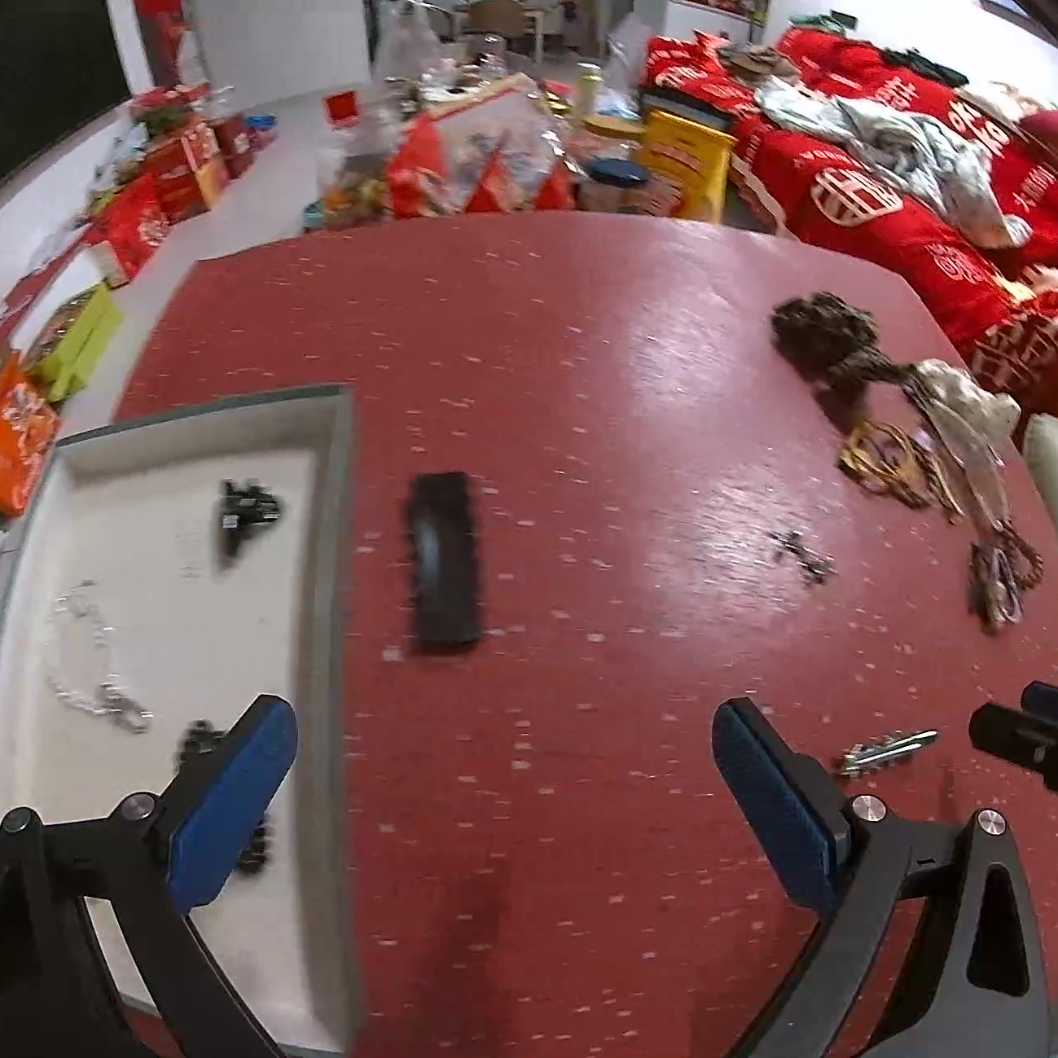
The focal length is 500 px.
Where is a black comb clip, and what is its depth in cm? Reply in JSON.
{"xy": [446, 570], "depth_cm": 21.4}
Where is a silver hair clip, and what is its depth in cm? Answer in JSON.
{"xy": [886, 749], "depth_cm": 17.2}
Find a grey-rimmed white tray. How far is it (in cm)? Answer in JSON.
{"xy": [336, 521], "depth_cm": 20.1}
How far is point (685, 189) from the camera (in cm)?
56.7
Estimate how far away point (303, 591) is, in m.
0.211
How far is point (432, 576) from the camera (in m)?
0.213
